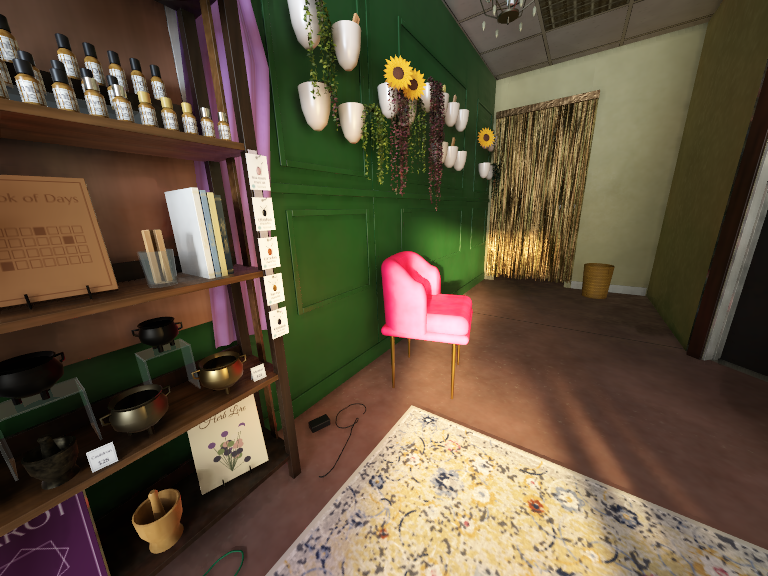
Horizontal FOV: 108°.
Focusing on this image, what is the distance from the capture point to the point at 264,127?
102.1 cm

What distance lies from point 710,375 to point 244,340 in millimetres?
2448

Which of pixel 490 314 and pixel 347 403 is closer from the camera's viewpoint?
pixel 347 403

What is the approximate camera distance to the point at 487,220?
3.712m

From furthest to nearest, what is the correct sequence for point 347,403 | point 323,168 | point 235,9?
point 347,403 → point 323,168 → point 235,9

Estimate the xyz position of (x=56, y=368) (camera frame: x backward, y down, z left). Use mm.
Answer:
(-601, 175, 710)

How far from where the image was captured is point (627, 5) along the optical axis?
2.124 meters

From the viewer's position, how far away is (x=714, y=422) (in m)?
1.236

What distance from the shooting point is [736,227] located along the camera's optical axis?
1527 millimetres

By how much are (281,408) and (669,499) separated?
1.332 m

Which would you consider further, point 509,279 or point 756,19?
point 509,279

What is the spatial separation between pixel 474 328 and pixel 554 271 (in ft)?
5.871

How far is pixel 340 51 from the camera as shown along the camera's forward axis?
1.211m

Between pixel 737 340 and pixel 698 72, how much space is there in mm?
2388

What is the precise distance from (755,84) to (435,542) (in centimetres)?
268.8

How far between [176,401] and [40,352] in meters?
0.307

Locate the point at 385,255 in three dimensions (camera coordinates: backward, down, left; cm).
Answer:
(-182.3, -21.4, -1.0)

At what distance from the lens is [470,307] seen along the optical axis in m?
1.513

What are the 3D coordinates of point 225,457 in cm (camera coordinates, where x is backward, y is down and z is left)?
(-90.4, 55.2, 51.7)

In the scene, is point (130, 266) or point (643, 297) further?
point (643, 297)

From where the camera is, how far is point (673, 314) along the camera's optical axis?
214.2cm

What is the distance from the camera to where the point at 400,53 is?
166.7cm

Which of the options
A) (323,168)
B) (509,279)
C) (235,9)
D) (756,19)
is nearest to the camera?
(235,9)
